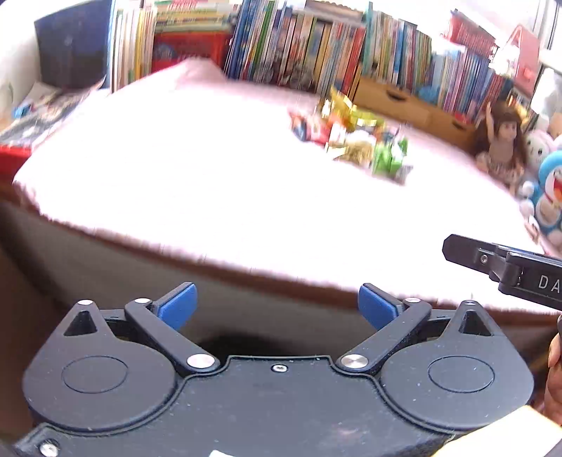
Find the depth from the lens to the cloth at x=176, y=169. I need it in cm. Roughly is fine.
roughly 31 centimetres

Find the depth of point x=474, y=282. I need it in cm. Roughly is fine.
roughly 26 centimetres

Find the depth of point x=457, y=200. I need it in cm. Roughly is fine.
roughly 41 centimetres

